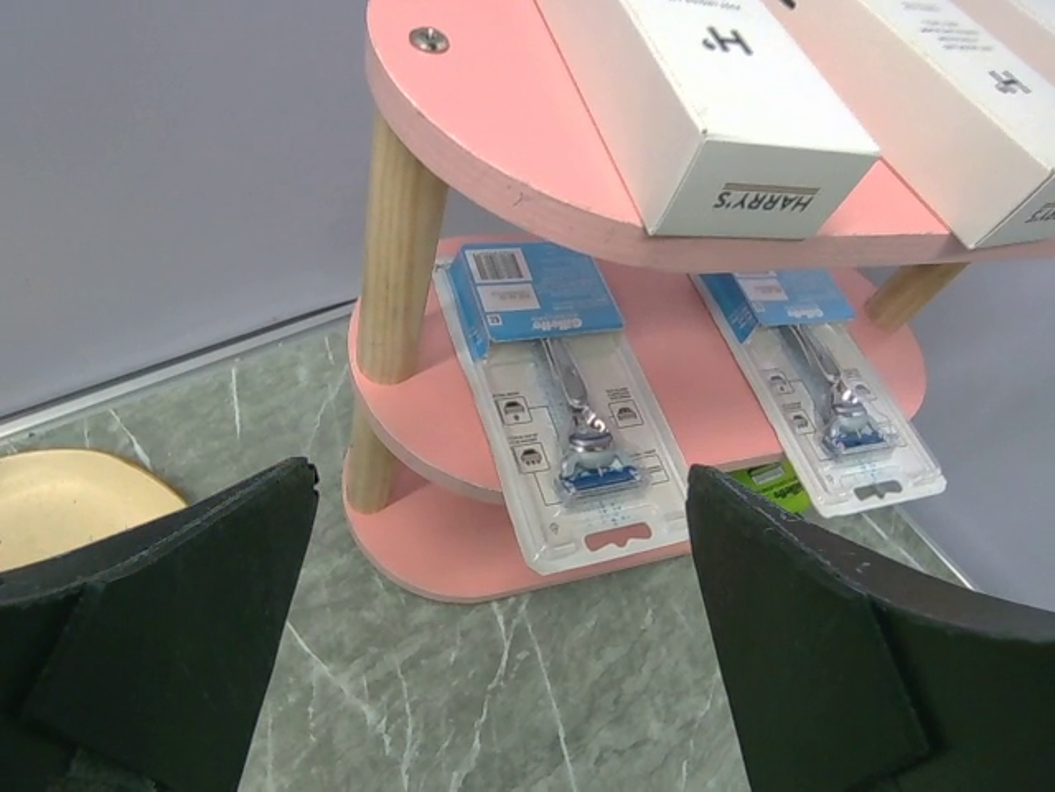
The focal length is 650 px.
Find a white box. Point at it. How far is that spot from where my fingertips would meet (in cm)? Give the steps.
Where the fingertips would meet: at (499, 477), depth ≈ 14.9 cm
White box: at (731, 139), depth ≈ 15.3 cm
Ahead = object depth − fingertip depth = 15.3 − 14.9 = 0.4 cm
Right of the fingertips ≈ 5.5 cm
Down from the fingertips ≈ -8.0 cm
Total distance = √(ahead² + right² + down²) = √(0.4² + 5.5² + (-8.0)²) = 9.7 cm
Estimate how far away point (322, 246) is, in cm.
54.0
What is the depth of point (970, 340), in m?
0.564
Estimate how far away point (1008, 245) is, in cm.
22.5
